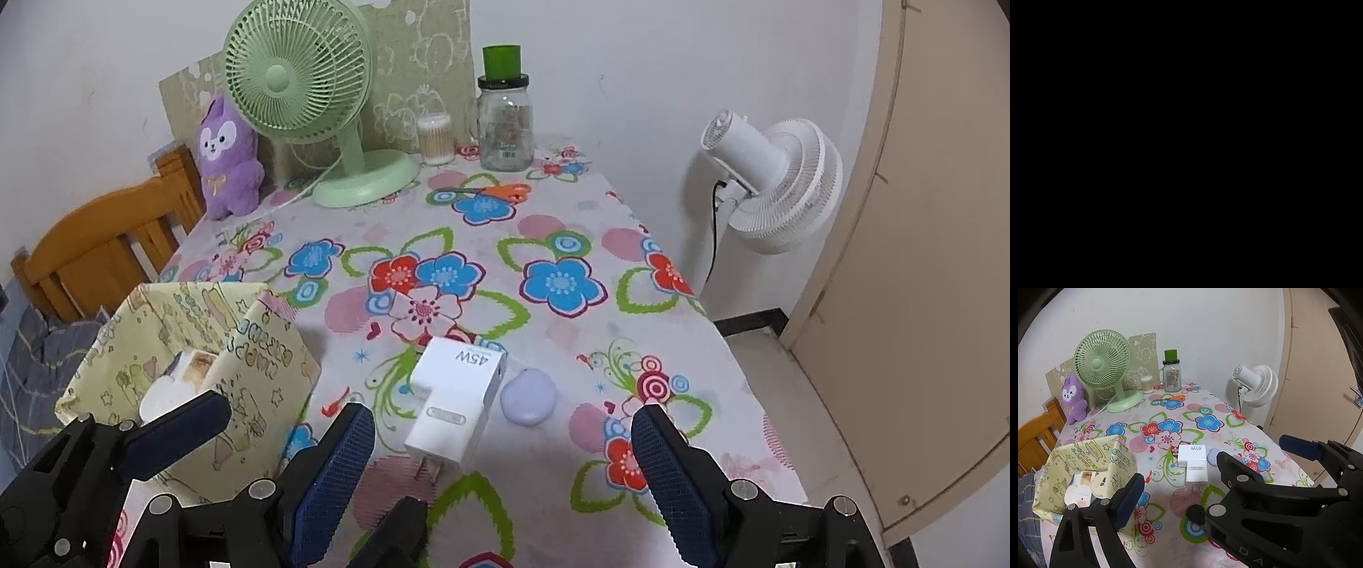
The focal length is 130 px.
distance from camera to the green fan located at x=1103, y=361: 0.282 metres
the lilac pebble-shaped case located at x=1211, y=458 distance from viewpoint: 0.274 metres
the swab tub located at x=1147, y=385 camera range: 0.535 metres
line length the lilac pebble-shaped case located at x=1211, y=458 to the yellow patterned box located at x=1089, y=458: 0.258 metres
distance between the swab tub located at x=1147, y=385 and the spot at pixel x=1275, y=380: 0.669 metres
direct distance the white fan located at x=1259, y=385–the green fan located at x=1103, y=361: 0.755 metres
